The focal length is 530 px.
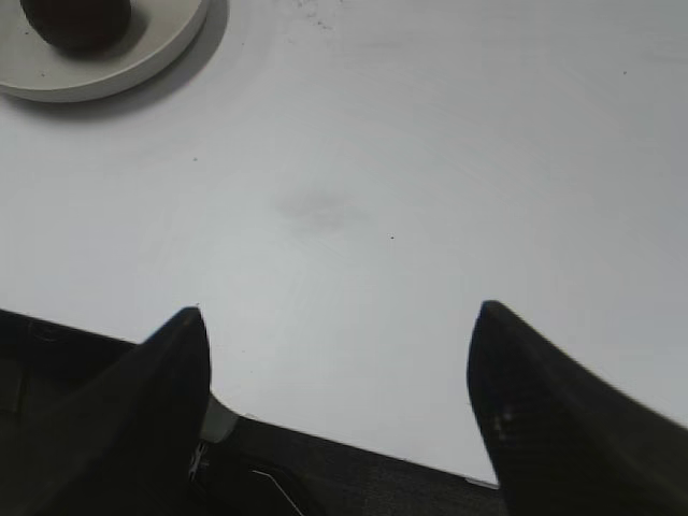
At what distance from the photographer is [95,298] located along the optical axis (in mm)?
347

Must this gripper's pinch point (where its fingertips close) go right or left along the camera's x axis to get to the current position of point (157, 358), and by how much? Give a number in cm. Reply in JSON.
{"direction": "left", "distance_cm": 3.2}

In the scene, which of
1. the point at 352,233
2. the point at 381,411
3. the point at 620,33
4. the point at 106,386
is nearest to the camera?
the point at 106,386

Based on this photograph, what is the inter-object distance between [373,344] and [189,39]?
272 mm

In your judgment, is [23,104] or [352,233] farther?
[23,104]

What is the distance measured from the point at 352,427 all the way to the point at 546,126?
0.241 meters

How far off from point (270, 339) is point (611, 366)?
199mm

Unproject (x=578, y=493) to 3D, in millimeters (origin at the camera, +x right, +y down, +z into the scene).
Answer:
(33, 36, 75)

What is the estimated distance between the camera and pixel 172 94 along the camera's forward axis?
1.350 ft

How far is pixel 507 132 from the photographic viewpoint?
14.64 inches

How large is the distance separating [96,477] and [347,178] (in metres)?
0.310

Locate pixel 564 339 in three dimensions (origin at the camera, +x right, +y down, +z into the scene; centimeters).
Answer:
(12.8, 5.9, 31.0)

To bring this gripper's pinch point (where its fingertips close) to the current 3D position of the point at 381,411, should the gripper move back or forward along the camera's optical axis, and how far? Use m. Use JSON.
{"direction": "forward", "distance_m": 0.181}

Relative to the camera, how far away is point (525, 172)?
0.357 metres

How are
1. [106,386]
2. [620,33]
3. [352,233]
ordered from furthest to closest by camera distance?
1. [620,33]
2. [352,233]
3. [106,386]

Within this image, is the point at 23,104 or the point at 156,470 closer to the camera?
the point at 156,470

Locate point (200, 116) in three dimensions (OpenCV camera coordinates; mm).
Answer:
(-110, -92, 400)

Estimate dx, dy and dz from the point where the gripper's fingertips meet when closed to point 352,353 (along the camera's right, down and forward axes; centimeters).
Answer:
(0.5, 4.4, 19.6)

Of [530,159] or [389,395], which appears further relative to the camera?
[530,159]

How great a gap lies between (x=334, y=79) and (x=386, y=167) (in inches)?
3.48

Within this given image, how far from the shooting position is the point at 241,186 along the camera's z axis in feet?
1.218

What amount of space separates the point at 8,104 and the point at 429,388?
0.389 meters

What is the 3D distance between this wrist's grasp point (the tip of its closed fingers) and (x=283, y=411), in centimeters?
20.3

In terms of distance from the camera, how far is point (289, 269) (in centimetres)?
34.3

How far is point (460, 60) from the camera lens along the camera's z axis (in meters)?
0.401

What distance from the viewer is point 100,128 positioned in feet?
1.325

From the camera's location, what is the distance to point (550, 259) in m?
0.330
